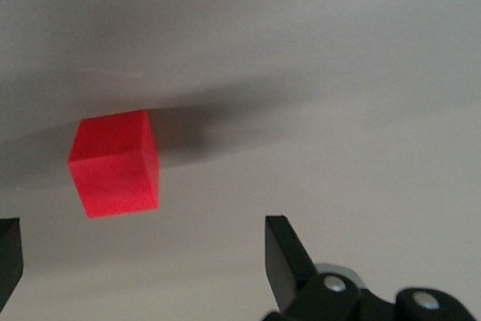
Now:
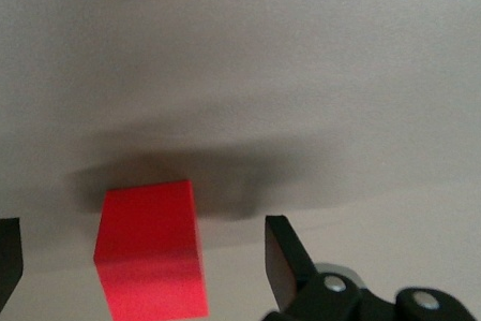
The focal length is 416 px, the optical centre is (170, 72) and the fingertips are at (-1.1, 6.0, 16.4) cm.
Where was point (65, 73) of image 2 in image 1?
[52, 24]
